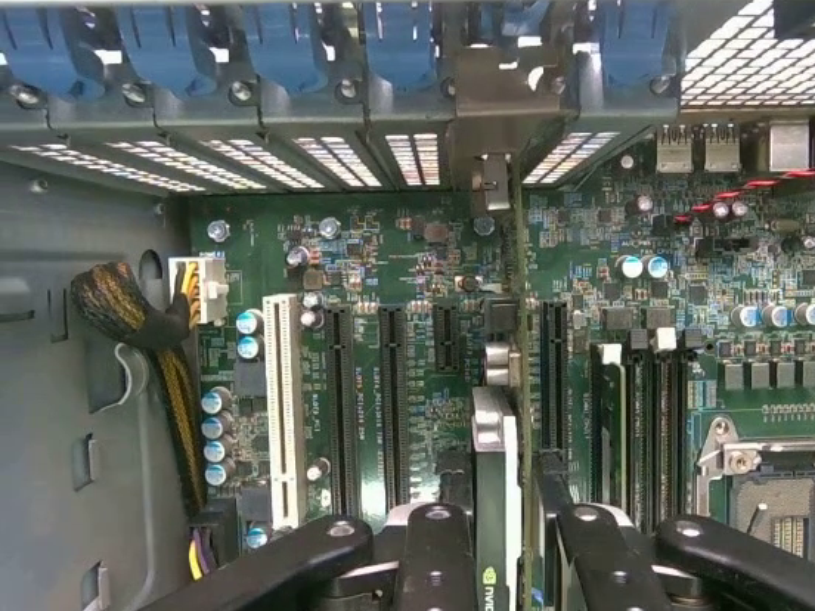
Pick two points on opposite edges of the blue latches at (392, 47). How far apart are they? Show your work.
True size ≈ 1.2 cm
Edges: (366, 50), (434, 44)
Size in pixels = √((434 - 366)² + (50 - 44)²) = 68 px
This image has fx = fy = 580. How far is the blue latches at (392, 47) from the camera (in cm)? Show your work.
Distance from the camera = focal length × true size / size in pixels = 580 × 1.2 / 68 = 10.2 cm
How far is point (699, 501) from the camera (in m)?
0.229
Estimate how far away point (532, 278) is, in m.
0.224
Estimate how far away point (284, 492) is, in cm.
21.1
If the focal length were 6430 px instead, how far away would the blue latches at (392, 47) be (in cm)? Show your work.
Distance from the camera = focal length × true size / size in pixels = 6430 × 1.2 / 68 = 113.5 cm
